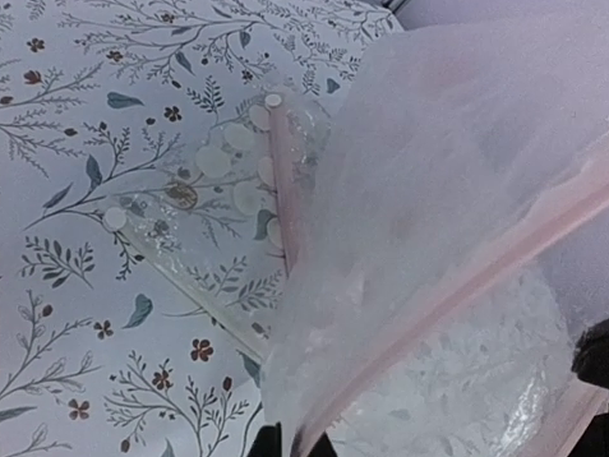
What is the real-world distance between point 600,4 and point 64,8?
71.4 cm

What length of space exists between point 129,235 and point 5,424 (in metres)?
0.154

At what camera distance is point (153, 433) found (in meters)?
0.242

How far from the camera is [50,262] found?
9.89 inches

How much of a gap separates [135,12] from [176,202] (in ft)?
0.737

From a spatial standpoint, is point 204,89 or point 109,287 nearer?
point 109,287

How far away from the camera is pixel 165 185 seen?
0.322 m

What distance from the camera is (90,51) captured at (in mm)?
334

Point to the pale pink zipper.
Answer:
(499, 259)

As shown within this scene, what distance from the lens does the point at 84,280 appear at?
10.24 inches

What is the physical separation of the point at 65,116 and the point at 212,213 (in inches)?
5.60

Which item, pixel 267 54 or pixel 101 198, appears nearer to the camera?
pixel 101 198

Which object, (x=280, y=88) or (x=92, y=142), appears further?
(x=280, y=88)

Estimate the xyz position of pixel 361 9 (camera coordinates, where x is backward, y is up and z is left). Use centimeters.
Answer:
(-65.1, 35.9, -9.7)

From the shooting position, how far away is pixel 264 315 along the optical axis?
0.324m

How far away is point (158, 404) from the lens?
25.2cm

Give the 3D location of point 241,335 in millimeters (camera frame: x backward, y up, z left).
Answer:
(-307, -77, 45)

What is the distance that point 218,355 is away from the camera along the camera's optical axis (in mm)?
290
